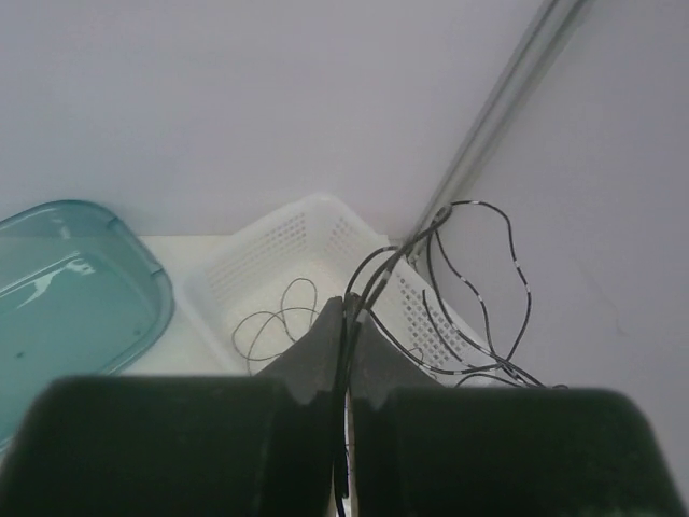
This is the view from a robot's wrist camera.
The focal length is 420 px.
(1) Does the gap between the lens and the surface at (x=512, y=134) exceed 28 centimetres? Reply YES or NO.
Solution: YES.
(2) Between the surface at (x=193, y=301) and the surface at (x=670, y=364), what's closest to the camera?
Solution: The surface at (x=670, y=364).
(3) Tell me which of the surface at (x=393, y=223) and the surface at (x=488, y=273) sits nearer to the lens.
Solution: The surface at (x=488, y=273).
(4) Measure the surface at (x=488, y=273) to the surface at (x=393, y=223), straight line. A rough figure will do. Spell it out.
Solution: Twenty-two centimetres.
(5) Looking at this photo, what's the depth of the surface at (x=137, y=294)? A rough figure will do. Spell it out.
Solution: Fifty-nine centimetres.
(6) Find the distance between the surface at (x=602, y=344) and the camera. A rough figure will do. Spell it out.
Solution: Forty centimetres.
